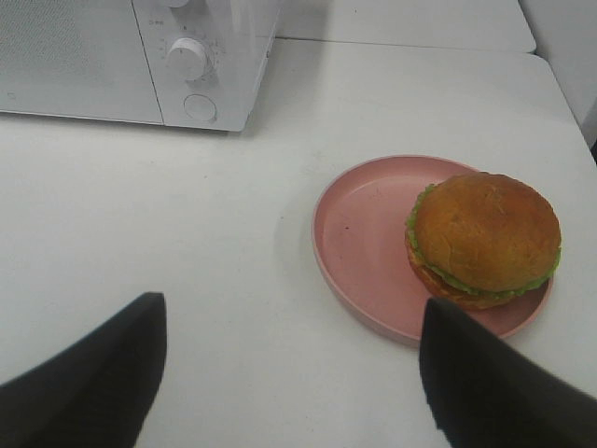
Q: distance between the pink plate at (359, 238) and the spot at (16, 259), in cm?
Just about 31.5cm.

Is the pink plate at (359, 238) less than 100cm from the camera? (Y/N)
Y

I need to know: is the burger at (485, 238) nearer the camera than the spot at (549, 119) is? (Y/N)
Y

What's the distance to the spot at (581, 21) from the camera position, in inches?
Close to 22.8in.

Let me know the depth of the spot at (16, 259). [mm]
429mm or so.

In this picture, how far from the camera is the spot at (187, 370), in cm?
Close to 35.7cm.

